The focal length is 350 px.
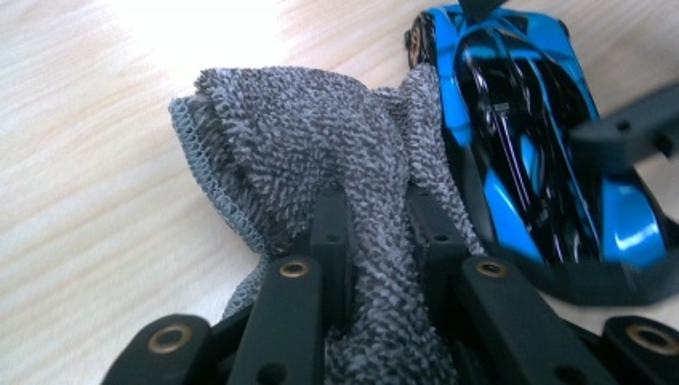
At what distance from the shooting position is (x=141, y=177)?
0.13 m

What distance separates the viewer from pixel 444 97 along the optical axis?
0.386ft

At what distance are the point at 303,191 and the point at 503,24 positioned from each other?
0.13 meters

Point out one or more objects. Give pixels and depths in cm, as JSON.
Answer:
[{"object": "grey knitted cloth", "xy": [321, 137], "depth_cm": 8.9}]

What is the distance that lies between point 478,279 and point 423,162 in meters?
0.04

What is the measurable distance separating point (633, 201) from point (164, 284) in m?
0.15

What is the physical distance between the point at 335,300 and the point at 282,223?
0.03m

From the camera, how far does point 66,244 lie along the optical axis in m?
0.12

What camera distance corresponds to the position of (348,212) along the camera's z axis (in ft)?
0.27

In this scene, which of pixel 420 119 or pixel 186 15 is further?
pixel 186 15

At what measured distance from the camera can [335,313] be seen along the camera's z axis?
0.237 ft

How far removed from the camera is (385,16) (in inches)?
7.38

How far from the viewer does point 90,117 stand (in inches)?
5.70

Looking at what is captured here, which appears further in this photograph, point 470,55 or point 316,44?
point 316,44

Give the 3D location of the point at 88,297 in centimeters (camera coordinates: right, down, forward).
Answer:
(-8.2, 3.4, 11.2)

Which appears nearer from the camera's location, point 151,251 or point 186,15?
point 151,251

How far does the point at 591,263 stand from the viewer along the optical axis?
0.10 metres

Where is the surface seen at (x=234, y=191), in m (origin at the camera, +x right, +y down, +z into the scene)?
(-0.028, 0.000, 0.093)
